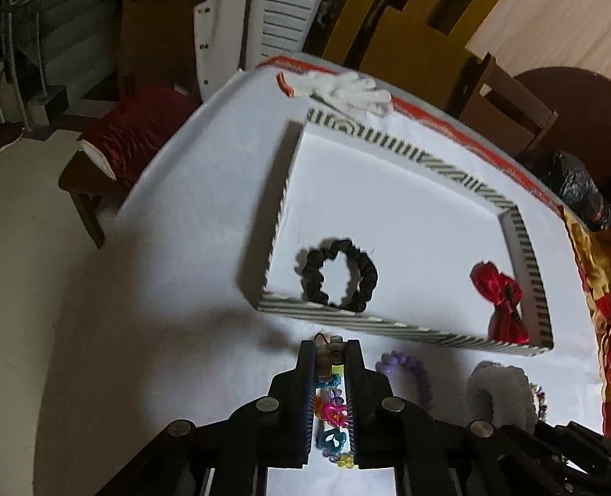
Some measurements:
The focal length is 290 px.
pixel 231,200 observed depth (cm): 24.7
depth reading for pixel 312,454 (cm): 15.8
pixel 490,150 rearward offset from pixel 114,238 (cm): 30.9
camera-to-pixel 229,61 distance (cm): 72.1
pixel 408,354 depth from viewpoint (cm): 21.6
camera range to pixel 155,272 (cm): 19.6
